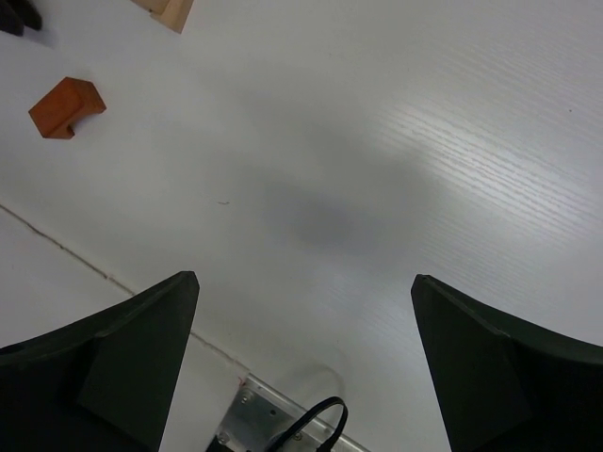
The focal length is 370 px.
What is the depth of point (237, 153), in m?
0.334
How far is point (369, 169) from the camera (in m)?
0.305
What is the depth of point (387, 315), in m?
0.326
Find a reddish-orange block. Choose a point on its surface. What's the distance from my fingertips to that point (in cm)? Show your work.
Where the fingertips would meet: pixel (301, 284), depth ≈ 14.9 cm
Reddish-orange block: pixel (73, 99), depth ≈ 33.5 cm
Ahead = object depth − fingertip depth = 33.5 − 14.9 = 18.6 cm
Right of the fingertips ≈ -21.2 cm
Down from the fingertips ≈ -14.2 cm
Distance = √(ahead² + right² + down²) = √(18.6² + (-21.2)² + (-14.2)²) = 31.6 cm
